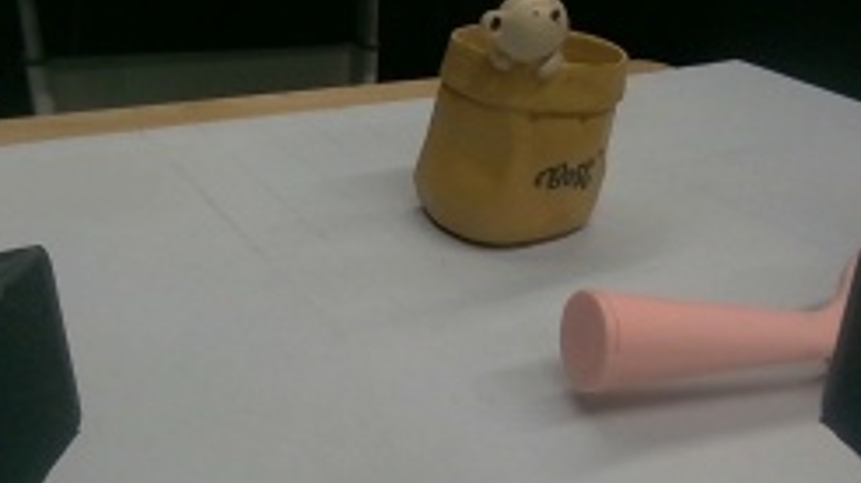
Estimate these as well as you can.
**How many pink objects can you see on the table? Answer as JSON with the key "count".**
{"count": 1}

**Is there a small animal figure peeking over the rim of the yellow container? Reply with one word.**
Yes

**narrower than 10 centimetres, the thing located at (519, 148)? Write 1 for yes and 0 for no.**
1

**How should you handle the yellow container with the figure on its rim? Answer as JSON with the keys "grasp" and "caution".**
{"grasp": "close the jaws gently around the body below the rim", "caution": "keep it upright and avoid knocking the figure on the rim"}

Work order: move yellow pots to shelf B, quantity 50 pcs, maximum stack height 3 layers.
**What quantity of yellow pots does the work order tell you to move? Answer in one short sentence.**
The work order tells me to move 50 pcs.

